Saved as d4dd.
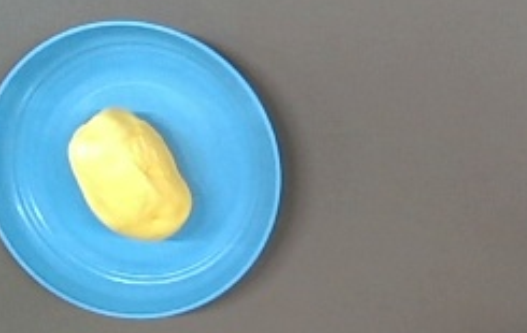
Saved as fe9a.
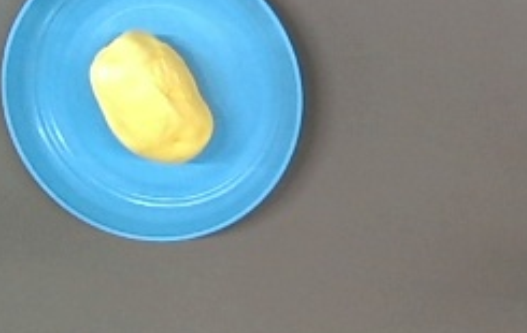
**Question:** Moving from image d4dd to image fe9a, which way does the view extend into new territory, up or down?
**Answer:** down

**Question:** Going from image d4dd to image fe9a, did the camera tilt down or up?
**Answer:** down

